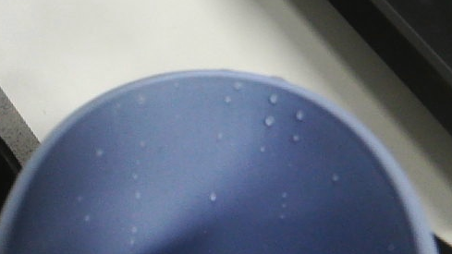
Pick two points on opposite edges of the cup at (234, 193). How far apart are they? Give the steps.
True size ≈ 7.7 cm
Endpoints: (11, 193), (409, 193)
Size in pixels = 409 − 11 = 398 px
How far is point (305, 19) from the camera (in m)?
0.347
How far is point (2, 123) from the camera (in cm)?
45.3
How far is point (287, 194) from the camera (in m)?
0.110
